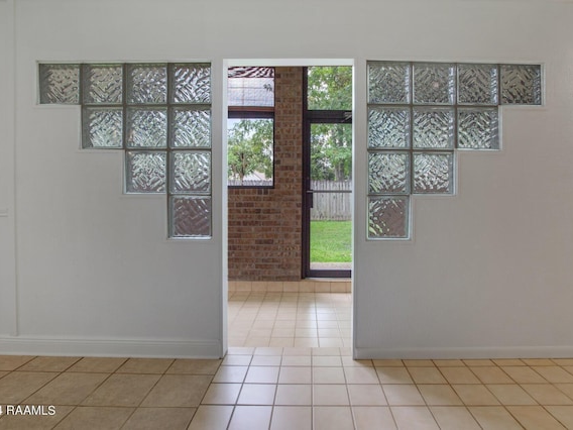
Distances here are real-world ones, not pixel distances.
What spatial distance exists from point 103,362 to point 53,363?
31cm

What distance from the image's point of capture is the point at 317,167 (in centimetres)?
472

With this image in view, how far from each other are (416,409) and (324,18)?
2.36 metres

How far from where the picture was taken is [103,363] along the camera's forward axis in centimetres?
257

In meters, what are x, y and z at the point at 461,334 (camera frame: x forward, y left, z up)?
(2.63, -1.15, -0.79)

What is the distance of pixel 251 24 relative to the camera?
2.59 meters

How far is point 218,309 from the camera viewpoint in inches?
104

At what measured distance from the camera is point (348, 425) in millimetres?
1878

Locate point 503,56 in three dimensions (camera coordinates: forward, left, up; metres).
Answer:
(2.61, -1.42, 1.04)

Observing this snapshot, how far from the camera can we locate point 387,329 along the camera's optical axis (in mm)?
2633

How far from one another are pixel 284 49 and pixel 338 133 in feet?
7.13

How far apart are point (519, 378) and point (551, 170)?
1337 millimetres

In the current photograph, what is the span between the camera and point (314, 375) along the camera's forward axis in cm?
241

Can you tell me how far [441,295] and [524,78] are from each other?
60.7 inches

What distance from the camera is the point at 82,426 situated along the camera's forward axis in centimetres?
187

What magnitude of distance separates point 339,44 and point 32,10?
6.68 feet

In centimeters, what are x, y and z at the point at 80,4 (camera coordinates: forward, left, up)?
(264, 136, 139)

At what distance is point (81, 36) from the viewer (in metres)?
2.65
